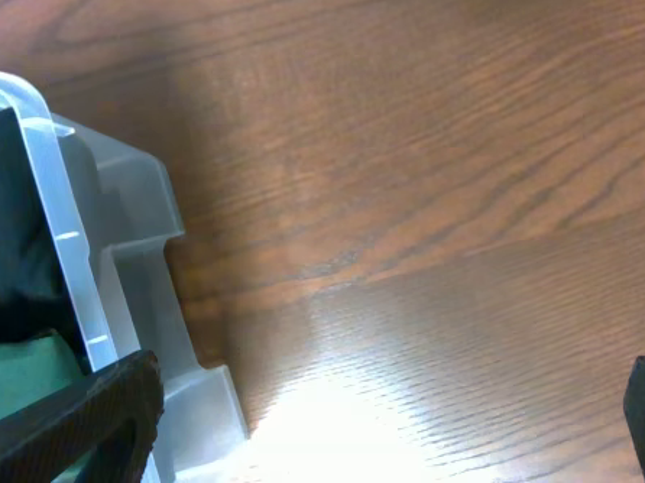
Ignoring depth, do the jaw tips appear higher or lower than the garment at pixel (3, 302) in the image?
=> The jaw tips are lower in the image.
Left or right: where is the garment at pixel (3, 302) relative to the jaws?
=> I'm going with left.
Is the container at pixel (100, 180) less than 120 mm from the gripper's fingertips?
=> Nope.
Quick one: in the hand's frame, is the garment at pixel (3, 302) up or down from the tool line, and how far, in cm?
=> You'd move 5.8 cm down.
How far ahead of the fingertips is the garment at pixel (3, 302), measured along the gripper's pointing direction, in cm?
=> 11.4 cm or so.
